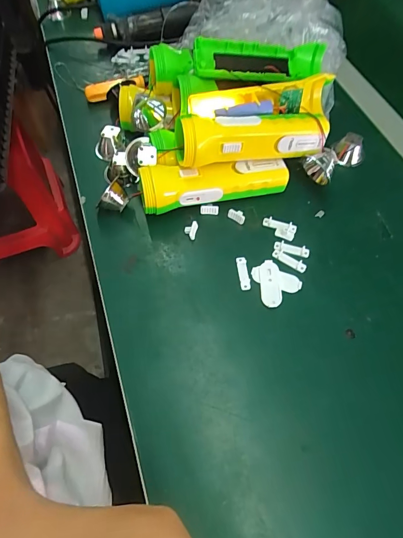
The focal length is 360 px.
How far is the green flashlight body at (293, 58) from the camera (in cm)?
40.7
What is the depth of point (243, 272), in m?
0.363
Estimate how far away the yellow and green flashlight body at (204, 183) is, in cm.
39.2
